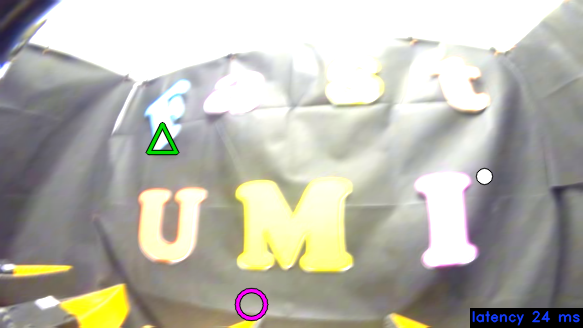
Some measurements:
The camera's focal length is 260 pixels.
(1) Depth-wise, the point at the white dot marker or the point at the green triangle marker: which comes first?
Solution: Pretty sure it's the point at the white dot marker.
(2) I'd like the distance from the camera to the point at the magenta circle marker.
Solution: Roughly 24.8 in.
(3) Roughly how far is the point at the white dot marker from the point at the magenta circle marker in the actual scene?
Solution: Looks like 33.3 in.
